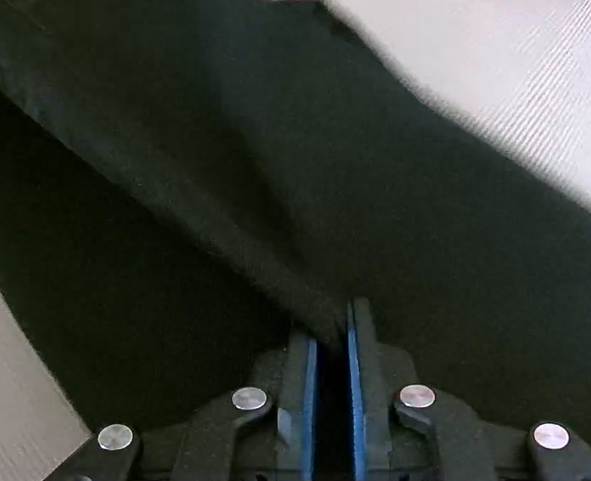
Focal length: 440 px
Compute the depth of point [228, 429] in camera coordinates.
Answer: 0.073 m
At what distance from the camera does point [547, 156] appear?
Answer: 0.207 m
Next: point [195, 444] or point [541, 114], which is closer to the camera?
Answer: point [195, 444]
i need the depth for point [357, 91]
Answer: 0.198 m
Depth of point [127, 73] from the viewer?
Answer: 0.209 m
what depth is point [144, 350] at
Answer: 0.155 m
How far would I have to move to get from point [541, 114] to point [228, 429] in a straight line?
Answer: 0.236 m
